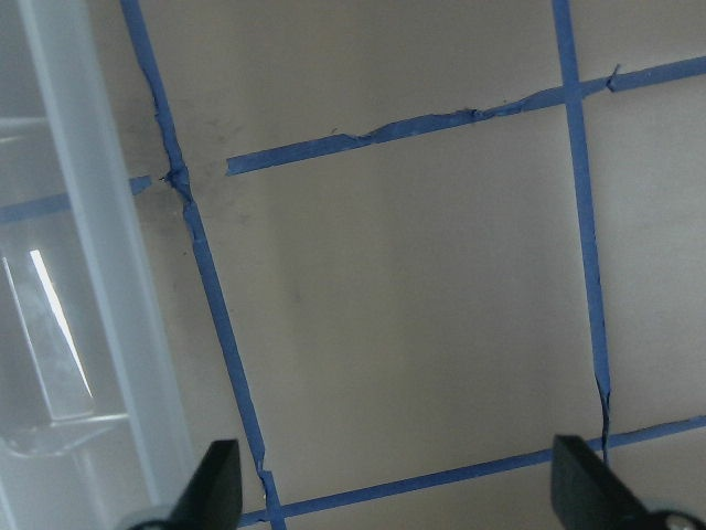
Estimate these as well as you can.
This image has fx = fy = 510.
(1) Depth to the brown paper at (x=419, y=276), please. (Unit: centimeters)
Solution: 32.6
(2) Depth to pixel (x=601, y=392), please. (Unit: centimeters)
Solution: 35.1
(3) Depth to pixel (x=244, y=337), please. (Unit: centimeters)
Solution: 33.0
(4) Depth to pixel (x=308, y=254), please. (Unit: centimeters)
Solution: 32.0
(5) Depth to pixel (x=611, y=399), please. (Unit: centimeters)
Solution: 35.3
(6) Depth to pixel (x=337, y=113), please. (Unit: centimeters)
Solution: 30.1
